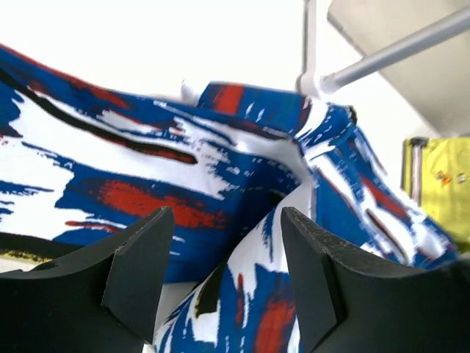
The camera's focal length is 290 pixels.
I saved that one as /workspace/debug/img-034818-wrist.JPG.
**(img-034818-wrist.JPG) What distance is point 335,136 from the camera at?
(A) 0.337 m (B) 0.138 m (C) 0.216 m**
(A)

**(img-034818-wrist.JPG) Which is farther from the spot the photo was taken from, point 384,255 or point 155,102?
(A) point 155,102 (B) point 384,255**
(B)

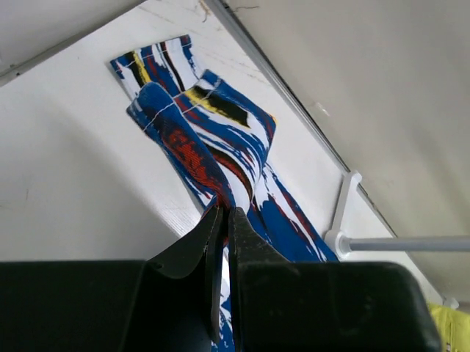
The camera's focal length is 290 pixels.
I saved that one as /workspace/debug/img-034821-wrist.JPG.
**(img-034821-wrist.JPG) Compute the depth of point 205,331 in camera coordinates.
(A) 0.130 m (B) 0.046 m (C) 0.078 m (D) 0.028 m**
(C)

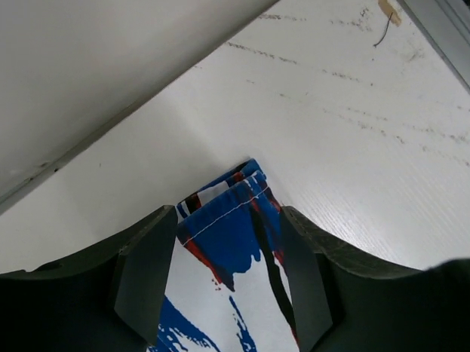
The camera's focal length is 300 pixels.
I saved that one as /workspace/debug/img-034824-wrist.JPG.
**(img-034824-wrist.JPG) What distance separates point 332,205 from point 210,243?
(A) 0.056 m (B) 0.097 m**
(B)

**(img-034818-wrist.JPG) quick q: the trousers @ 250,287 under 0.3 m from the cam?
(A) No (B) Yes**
(B)

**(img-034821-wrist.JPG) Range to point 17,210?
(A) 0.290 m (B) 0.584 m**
(A)

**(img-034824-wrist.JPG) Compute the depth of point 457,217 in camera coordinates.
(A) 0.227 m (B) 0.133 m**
(A)

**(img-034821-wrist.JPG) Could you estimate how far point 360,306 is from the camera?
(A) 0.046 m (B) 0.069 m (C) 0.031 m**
(C)

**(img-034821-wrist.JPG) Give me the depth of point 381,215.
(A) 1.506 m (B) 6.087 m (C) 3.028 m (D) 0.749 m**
(D)

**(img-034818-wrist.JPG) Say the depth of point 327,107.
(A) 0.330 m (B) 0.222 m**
(A)

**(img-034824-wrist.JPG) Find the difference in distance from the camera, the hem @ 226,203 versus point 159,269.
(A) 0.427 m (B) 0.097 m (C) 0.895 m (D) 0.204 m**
(B)

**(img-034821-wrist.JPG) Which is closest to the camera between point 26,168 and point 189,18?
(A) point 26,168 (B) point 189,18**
(A)

